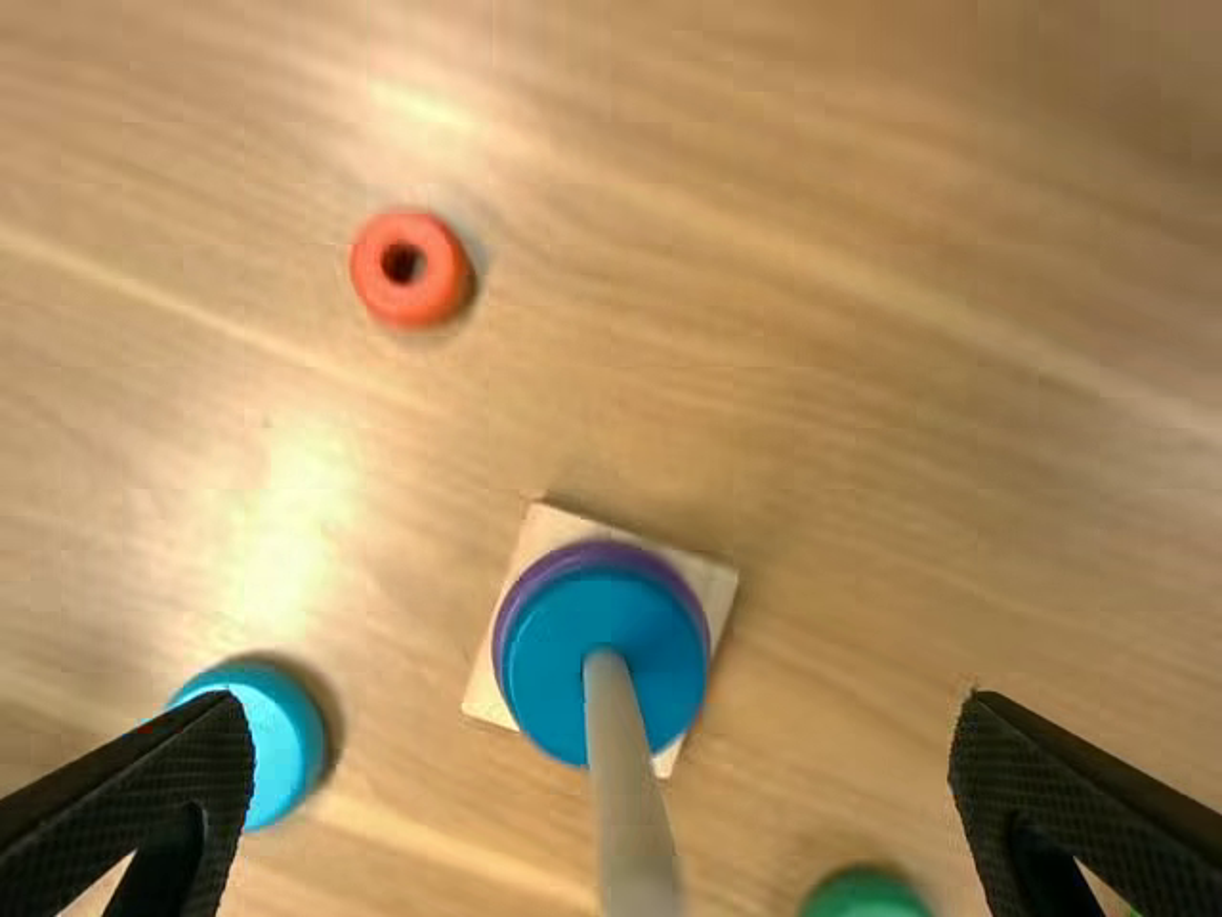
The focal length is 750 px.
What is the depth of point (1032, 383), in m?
0.30
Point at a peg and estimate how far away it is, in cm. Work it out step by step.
Location: (625, 784)
Edges: (592, 788), (656, 782)
Size in pixels = sqrt((656 - 592)^2 + (788 - 782)^2) = 64 px
True size: about 1.3 cm
Depth = focal length * true size / size in pixels = 750 * 1.3 / 64 = 15.2 cm
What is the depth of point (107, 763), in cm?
7.2
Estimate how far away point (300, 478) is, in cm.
29.4
